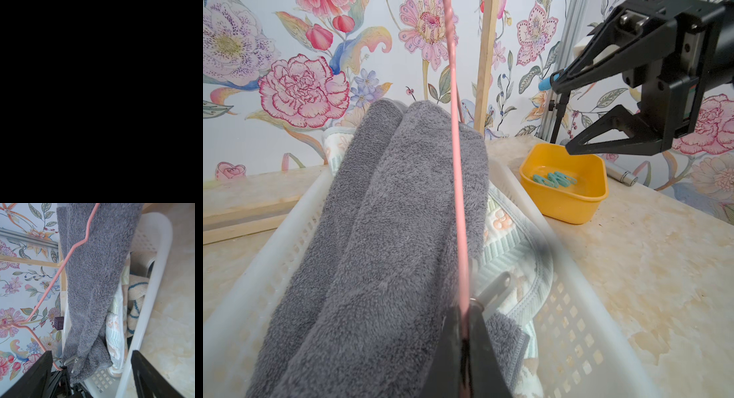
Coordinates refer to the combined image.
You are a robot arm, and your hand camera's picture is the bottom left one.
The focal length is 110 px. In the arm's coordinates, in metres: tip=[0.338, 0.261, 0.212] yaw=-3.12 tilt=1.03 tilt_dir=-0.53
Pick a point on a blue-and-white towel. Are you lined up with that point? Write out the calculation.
Blue-and-white towel: at (136, 297)
Going straight down, the gripper lands at: (176, 326)
Gap right in the image ≈ -0.033 m
Gap up in the image ≈ 0.051 m
Image right, in the arm's axes = (cos(yaw), sin(yaw)) = (cos(-3.12), sin(-3.12)) = (-1.000, -0.022)
Image up, in the arm's axes = (-sin(yaw), cos(yaw)) = (0.022, -1.000)
Move = gap right × image right + gap up × image up = -0.033 × (-1.000, -0.022) + 0.051 × (0.022, -1.000) = (0.034, -0.050) m
Goal = tip + move = (0.338, 0.261) + (0.034, -0.050) = (0.372, 0.211) m
Distance to move = √(0.034² + (-0.050)²) = 0.060 m
Lined up (within 0.02 m)? 0.060 ≥ 0.02, so no
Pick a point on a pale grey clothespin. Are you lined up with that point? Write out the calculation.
Pale grey clothespin: at (73, 360)
Going straight down, the gripper lands at: (176, 326)
Gap right in the image ≈ -0.155 m
Gap up in the image ≈ -0.088 m
Image right, in the arm's axes = (cos(yaw), sin(yaw)) = (cos(-3.12), sin(-3.12)) = (-1.000, -0.022)
Image up, in the arm's axes = (-sin(yaw), cos(yaw)) = (0.022, -1.000)
Move = gap right × image right + gap up × image up = -0.155 × (-1.000, -0.022) + (-0.088) × (0.022, -1.000) = (0.153, 0.091) m
Goal = tip + move = (0.338, 0.261) + (0.153, 0.091) = (0.491, 0.352) m
Distance to move = √(0.153² + 0.091²) = 0.178 m
Lined up (within 0.02 m)? 0.178 ≥ 0.02, so no
